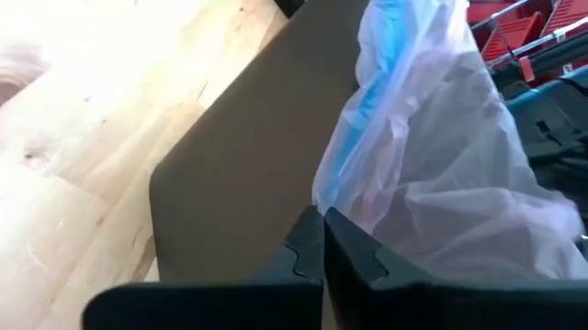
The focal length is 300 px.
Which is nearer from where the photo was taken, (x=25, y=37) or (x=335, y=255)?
(x=335, y=255)

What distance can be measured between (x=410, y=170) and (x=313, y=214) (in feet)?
0.21

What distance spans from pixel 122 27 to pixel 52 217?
0.598ft

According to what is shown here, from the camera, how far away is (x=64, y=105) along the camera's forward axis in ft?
0.70

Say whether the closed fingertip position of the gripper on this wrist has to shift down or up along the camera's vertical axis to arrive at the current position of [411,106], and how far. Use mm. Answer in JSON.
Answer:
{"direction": "up", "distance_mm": 45}

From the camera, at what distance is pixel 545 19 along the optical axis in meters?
1.60

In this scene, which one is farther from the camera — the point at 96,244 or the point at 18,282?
the point at 96,244

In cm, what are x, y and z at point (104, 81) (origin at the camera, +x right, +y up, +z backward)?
(-15.8, 7.1, -24.2)

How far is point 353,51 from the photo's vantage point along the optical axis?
0.13 m

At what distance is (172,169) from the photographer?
21.5cm

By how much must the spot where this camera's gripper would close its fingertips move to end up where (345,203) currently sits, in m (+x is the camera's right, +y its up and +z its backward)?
(0.010, 0.005, -0.013)

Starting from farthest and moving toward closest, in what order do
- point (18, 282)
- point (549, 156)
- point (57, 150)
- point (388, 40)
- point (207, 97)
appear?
point (207, 97) > point (57, 150) > point (18, 282) > point (549, 156) > point (388, 40)

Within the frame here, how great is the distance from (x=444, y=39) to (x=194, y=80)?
0.26m

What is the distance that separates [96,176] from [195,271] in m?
0.10

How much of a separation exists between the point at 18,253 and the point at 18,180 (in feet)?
0.14

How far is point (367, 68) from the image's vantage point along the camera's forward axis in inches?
4.75

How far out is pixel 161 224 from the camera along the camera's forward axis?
225 mm

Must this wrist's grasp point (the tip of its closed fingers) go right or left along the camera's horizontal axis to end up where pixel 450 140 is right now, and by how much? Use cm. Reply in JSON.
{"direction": "right", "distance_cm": 6.2}

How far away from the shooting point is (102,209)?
0.690 feet

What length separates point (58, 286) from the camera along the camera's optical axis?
0.18 metres

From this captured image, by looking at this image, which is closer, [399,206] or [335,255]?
[335,255]

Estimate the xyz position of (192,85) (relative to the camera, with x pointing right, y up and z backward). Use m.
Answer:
(-0.111, 0.088, -0.315)

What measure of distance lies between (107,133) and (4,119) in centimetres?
5.8

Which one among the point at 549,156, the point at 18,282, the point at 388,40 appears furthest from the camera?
the point at 18,282

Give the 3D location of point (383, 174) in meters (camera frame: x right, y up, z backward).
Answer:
(0.037, -0.003, -0.128)

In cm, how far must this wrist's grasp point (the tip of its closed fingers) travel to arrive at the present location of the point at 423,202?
5.2

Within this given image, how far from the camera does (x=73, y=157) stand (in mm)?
206
